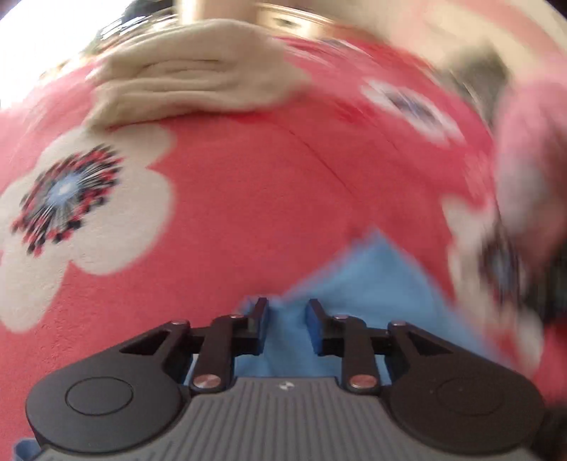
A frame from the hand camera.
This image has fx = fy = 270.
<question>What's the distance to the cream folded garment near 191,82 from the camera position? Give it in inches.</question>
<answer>Roughly 10.3 in.</answer>
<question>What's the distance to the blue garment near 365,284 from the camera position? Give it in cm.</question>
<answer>Roughly 16.4 cm.</answer>
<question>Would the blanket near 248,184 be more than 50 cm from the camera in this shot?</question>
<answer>No.</answer>
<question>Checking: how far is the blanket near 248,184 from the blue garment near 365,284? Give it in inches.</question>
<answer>Roughly 4.5 in.</answer>
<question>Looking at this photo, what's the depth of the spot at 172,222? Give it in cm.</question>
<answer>Roughly 16.7 cm.</answer>
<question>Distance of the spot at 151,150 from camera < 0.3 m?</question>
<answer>Yes.</answer>
